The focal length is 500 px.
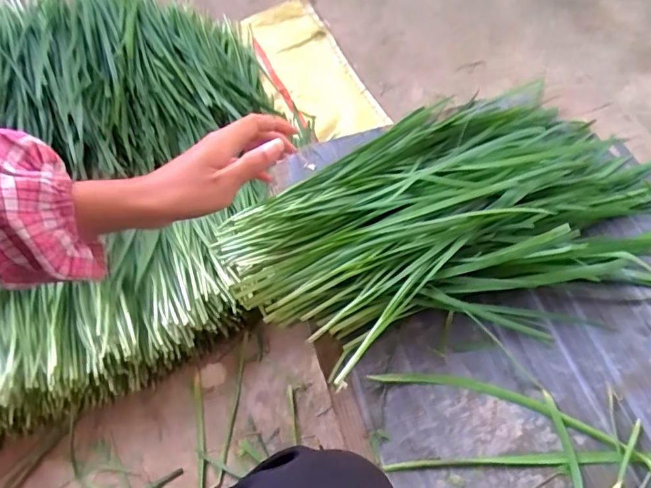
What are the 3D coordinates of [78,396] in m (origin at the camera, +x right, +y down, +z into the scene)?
(-0.327, 0.202, 0.694)

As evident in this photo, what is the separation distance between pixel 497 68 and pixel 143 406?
0.91 meters

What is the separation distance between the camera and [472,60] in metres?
1.04

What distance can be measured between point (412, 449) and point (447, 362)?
0.252ft

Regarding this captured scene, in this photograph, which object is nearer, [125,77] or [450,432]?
[450,432]

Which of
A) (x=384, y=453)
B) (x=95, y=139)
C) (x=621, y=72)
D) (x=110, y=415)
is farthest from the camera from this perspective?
(x=621, y=72)

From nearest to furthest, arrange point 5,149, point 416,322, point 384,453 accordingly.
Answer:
point 5,149 → point 384,453 → point 416,322

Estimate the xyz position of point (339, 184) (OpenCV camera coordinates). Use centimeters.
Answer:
(1.5, -5.7, 48.7)

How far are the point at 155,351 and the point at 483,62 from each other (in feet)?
2.77

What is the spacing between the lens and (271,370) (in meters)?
0.73

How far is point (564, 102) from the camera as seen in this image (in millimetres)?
575

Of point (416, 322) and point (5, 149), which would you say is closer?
point (5, 149)

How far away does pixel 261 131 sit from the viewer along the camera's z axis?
0.40 m

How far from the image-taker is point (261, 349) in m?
0.75

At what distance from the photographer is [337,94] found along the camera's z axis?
3.445 feet

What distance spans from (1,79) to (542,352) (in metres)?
0.90

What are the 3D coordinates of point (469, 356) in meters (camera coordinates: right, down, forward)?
(0.123, 0.097, 0.423)

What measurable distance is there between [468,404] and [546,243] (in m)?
0.15

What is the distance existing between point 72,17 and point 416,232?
0.85 m

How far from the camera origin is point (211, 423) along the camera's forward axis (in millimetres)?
702

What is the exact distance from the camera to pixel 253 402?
2.329ft

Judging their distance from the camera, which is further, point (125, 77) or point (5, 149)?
point (125, 77)

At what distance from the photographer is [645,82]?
961 mm
